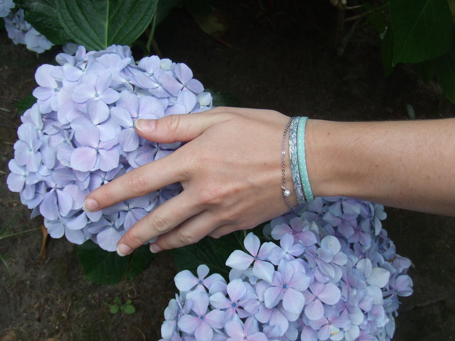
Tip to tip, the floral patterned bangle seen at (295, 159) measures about 2.7 inches.
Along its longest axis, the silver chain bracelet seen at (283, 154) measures 2.8 inches.
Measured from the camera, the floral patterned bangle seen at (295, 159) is 17.7 inches away.
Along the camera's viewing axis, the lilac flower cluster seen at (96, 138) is 16.9 inches out.
